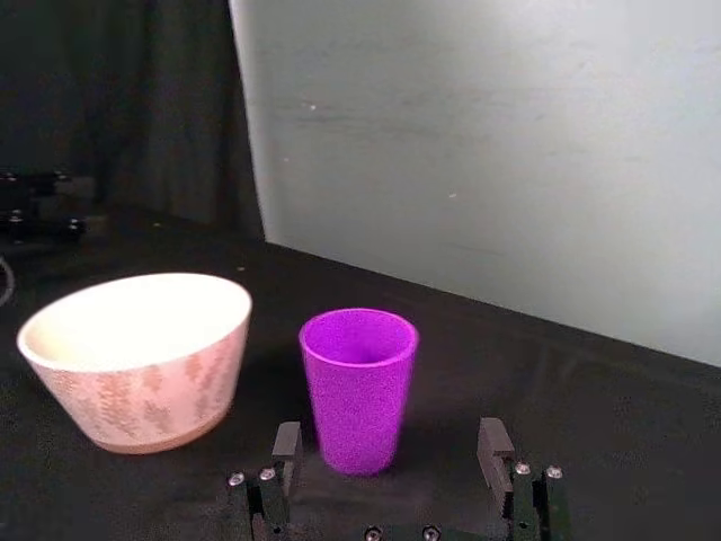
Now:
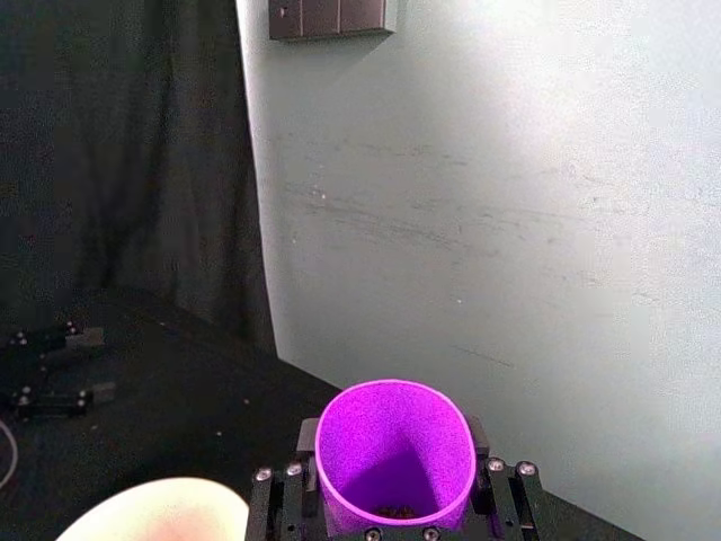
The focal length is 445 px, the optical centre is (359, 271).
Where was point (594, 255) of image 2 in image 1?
[584, 125]
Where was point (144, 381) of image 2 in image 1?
[138, 259]
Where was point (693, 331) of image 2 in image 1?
[683, 191]
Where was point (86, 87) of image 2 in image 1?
out of view
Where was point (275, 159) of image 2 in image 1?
[263, 75]
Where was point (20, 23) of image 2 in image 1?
out of view
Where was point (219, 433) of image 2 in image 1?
hidden
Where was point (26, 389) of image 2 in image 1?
[16, 211]
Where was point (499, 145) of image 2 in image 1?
[487, 23]
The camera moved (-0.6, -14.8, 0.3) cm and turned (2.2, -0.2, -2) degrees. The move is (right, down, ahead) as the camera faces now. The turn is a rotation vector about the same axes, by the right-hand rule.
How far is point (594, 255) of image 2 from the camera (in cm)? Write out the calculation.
Match in image 1: (584, 125)
Lens distortion: small
Corrected for the turn = (584, 125) rotated by (-2.2, 0.2, 2) degrees = (588, 151)
Parallax in y = 151 − 255 = -104 px
Pixels from centre = 151 − 271 = -120 px
Depth = (focal length × move down − pixels from centre × move ahead) / parallax = (445 × (-14.8) − (-120) × 0.3) / (-104) = (-6586 − (-36)) / (-104) = -6550 / (-104) = 63.0 cm
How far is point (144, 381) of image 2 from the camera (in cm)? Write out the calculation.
Match in image 1: (138, 259)
Lens distortion: small
Corrected for the turn = (138, 259) rotated by (-2.2, 0.2, 2) degrees = (140, 268)
Parallax in y = 268 − 381 = -113 px
Pixels from centre = 268 − 271 = -3 px
Depth = (focal length × move down − pixels from centre × move ahead) / parallax = (445 × (-14.8) − (-3) × 0.3) / (-113) = (-6586 − (-0.9)) / (-113) = -6585.1 / (-113) = 58.3 cm
